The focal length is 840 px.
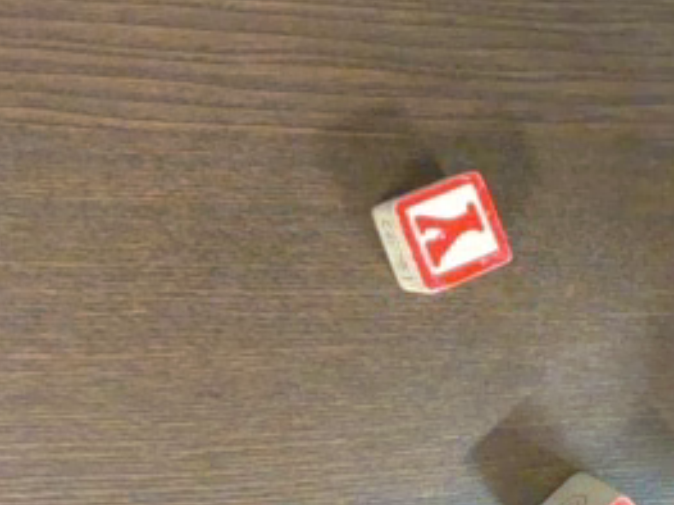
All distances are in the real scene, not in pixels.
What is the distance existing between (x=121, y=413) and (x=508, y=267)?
0.455ft

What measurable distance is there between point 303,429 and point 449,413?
5.0 cm

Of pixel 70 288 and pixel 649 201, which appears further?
pixel 649 201

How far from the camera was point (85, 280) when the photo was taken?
0.268m

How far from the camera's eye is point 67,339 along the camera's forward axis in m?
0.267

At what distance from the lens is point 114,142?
27.0 centimetres

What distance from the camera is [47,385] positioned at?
266 mm

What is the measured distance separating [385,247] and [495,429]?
73 mm

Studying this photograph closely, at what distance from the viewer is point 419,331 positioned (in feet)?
0.937

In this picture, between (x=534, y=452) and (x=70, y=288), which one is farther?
(x=534, y=452)

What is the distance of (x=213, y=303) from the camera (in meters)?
0.275

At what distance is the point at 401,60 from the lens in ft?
0.941

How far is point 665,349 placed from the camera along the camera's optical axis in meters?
0.300

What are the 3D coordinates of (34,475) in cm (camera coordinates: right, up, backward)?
(-9.7, -7.1, -26.5)

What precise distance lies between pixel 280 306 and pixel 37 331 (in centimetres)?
7.9

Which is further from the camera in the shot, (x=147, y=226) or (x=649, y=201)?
(x=649, y=201)

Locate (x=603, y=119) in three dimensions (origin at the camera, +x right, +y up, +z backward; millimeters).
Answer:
(94, 48, -298)

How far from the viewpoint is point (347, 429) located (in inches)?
11.07

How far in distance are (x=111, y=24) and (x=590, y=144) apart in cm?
17.1

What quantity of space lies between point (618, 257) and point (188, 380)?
15.5cm

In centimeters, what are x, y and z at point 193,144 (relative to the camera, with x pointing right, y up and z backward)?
(-4.8, 3.6, -27.4)
